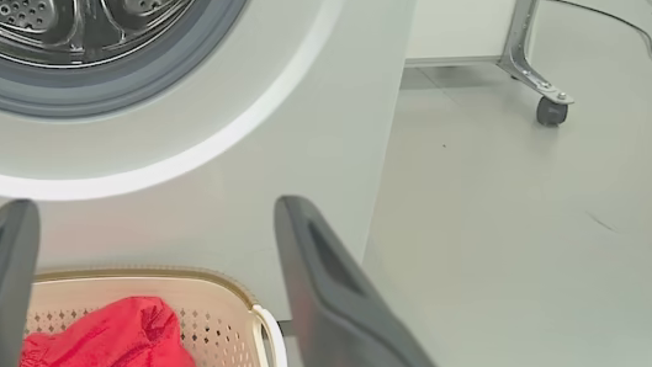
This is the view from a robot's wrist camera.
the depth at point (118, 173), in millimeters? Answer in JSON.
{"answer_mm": 534}
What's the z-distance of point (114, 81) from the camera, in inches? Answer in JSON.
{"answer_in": 19.6}
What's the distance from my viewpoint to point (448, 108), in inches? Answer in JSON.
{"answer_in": 52.3}
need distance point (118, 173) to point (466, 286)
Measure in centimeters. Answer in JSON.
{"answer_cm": 57.9}
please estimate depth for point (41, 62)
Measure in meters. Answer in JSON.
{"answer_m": 0.463}
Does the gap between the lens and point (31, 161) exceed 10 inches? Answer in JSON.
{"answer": true}
